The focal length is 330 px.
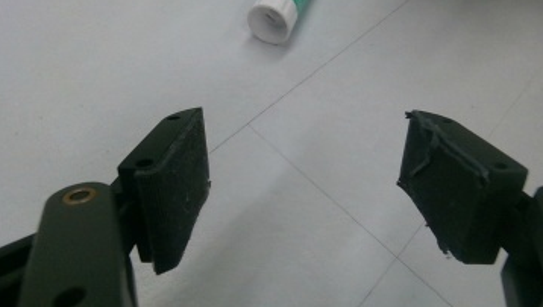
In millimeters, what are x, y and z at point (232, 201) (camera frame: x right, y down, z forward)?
(-17, 21, 146)

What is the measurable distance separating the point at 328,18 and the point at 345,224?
5.22 inches

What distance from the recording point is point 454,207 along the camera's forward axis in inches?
3.22

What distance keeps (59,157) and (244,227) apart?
9.1 cm

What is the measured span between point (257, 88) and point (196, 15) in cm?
6.7

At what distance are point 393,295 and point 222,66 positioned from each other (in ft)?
0.465

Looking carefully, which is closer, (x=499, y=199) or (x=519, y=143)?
(x=499, y=199)

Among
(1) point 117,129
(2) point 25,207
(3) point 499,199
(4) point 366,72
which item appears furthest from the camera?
(4) point 366,72

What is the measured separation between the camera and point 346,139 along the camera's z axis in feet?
0.541

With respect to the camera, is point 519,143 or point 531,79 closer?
point 519,143

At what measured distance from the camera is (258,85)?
0.588ft

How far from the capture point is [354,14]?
0.212 m

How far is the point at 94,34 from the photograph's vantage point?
7.58 inches

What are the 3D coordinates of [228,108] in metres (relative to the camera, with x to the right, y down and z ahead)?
(-0.022, -0.023, 0.171)

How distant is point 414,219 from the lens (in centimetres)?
14.6

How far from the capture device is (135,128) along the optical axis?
16.3 cm

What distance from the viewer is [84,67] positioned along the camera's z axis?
180 mm

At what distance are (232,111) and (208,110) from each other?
0.040 feet

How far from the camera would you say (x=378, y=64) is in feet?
0.628

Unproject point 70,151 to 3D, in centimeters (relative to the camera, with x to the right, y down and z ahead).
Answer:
(-9.3, -0.1, 15.5)

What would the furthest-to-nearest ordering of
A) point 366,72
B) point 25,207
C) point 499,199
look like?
1. point 366,72
2. point 25,207
3. point 499,199

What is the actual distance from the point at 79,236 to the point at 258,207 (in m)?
0.088

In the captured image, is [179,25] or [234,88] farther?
[179,25]
